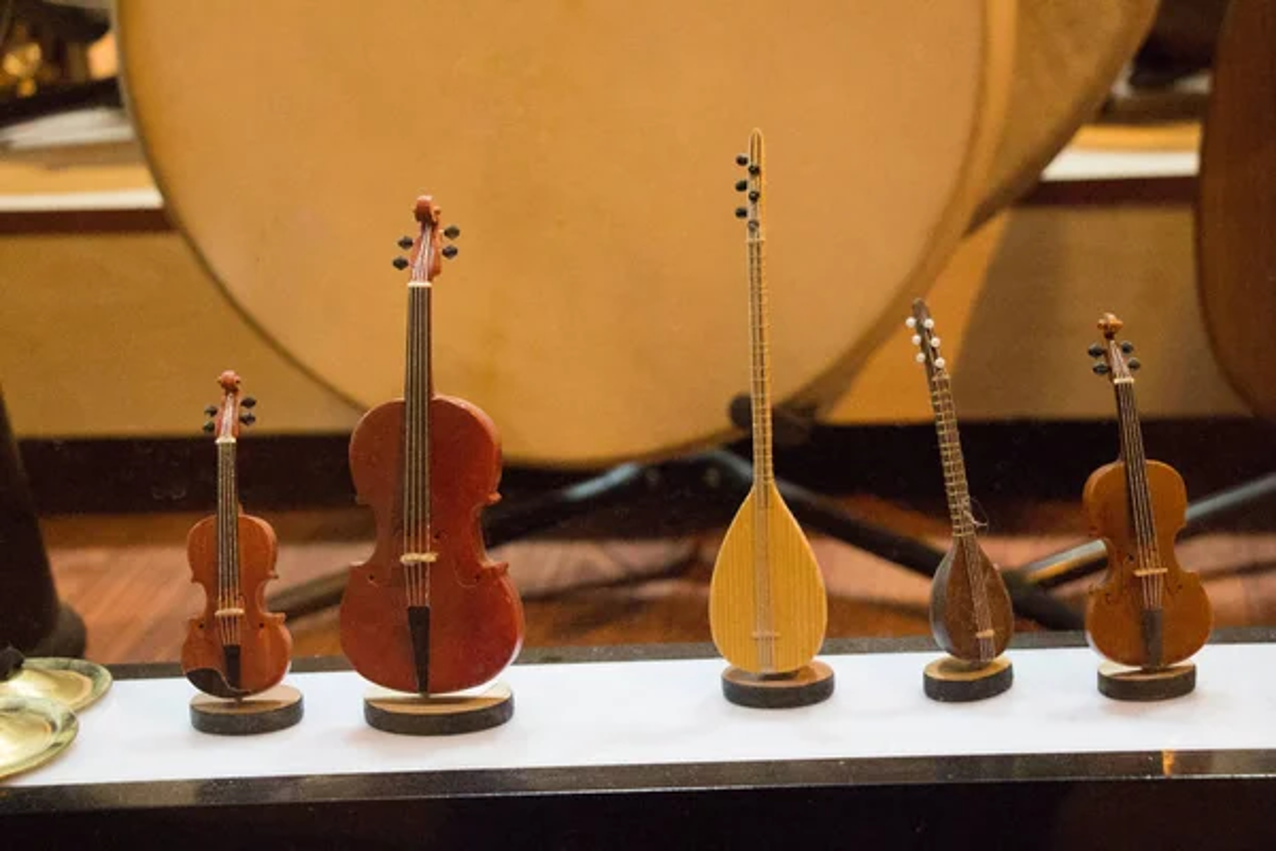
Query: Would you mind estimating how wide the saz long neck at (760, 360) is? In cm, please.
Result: 0.6 cm
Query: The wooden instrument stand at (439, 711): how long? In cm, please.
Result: 5.9 cm
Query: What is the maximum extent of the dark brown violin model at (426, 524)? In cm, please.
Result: 19.5 cm
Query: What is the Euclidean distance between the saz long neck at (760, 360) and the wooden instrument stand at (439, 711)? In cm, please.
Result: 19.0 cm
